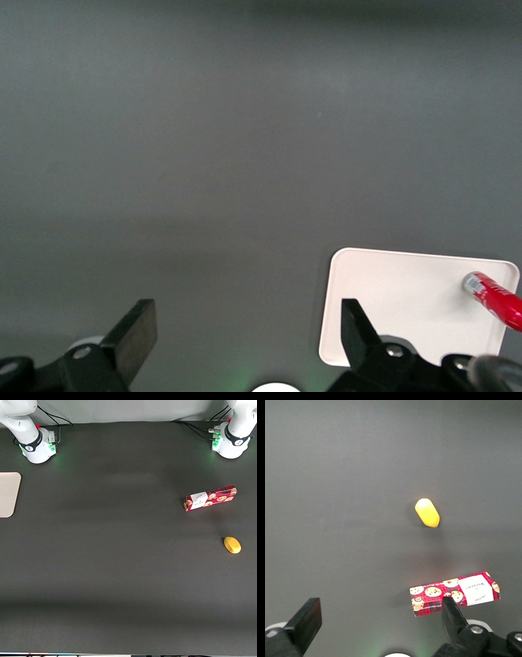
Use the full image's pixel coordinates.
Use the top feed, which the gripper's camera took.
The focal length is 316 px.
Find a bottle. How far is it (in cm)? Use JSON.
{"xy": [492, 298], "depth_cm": 55.2}
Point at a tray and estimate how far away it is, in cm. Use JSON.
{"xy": [391, 303], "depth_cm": 63.9}
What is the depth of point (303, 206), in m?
0.603
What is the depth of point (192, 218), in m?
0.608
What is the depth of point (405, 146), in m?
0.580
